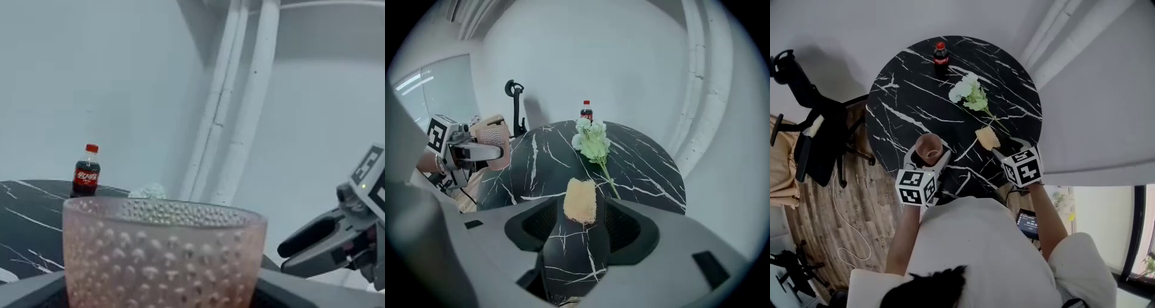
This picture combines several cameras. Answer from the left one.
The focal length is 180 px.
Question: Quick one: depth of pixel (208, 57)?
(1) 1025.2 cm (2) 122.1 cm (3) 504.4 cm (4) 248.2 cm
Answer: 2

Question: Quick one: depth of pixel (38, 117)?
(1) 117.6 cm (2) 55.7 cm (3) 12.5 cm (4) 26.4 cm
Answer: 2

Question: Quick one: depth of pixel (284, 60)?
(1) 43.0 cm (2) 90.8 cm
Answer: 2

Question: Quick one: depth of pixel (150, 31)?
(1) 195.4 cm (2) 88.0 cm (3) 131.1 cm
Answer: 2

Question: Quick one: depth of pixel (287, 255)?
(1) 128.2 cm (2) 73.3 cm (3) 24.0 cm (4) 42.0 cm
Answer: 3

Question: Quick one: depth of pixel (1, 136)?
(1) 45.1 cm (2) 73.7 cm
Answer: 1

